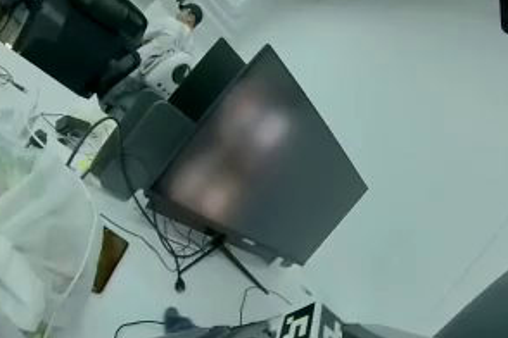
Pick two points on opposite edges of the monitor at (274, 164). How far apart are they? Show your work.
Physical span ~ 36.8 cm
Edge pixels: (217, 233), (318, 113)
Apparent span = sqrt((318 - 217)**2 + (233 - 113)**2) = 157 px
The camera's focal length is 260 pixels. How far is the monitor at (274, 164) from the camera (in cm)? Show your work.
Depth = focal length * physical span / apparent span = 260 * 36.8 / 157 = 60.9 cm
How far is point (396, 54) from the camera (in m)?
1.601
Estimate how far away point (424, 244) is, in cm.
112.2
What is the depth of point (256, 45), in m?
2.752
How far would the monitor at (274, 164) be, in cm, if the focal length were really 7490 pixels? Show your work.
Depth = focal length * physical span / apparent span = 7490 * 36.8 / 157 = 1755.6 cm
